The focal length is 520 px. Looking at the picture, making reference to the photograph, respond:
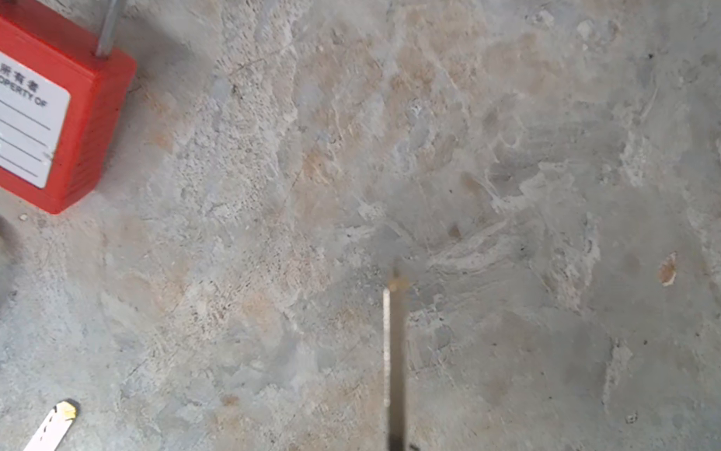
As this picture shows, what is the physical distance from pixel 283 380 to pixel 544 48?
0.485 ft

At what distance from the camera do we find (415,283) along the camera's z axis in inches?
7.40

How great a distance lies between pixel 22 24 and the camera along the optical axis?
139 mm

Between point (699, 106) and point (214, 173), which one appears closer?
point (214, 173)

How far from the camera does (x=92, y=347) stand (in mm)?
175

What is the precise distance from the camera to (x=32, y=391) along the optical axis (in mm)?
173

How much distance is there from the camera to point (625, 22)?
198 millimetres

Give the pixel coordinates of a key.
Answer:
[397,366]

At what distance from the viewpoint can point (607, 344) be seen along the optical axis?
7.79 inches

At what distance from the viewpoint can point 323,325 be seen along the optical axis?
0.184 meters

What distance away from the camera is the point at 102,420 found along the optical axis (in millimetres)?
175

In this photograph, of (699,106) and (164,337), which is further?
(699,106)

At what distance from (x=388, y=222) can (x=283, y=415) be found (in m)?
0.071

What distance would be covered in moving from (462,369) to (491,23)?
12.0 cm

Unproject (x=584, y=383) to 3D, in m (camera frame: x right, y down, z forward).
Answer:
(0.085, 0.056, 0.197)

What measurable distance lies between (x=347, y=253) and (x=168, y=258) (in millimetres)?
59

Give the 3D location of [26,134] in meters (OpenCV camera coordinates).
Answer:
(-0.094, -0.024, 0.152)
